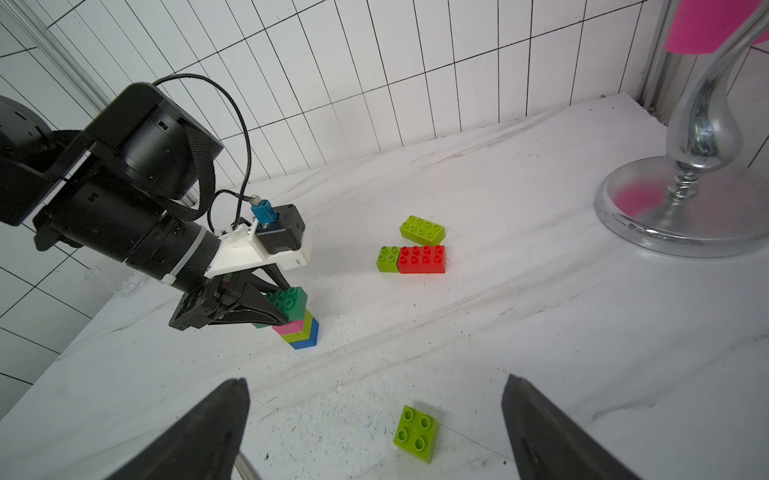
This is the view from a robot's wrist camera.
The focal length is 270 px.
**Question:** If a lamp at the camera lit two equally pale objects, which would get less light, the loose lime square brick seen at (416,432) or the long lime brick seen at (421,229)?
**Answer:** the long lime brick

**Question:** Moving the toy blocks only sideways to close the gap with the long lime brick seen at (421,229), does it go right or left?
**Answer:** right

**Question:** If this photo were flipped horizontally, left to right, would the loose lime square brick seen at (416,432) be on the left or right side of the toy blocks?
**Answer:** left

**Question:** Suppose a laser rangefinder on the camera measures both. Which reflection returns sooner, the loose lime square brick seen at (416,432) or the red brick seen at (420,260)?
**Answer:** the loose lime square brick

